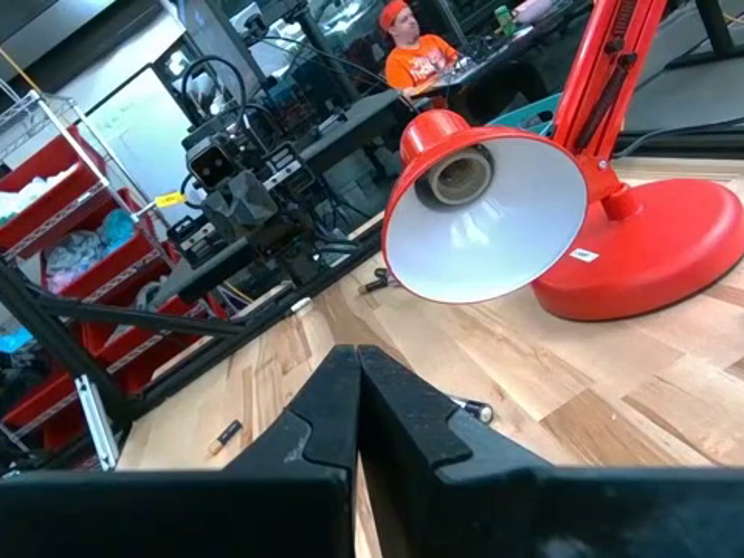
> To grab the red desk lamp at (515, 214), do I steer left or right?
Right.
> how far in front of the tool tip is the red desk lamp at (515, 214), along the approach
A rough figure will do.
0.23 meters.
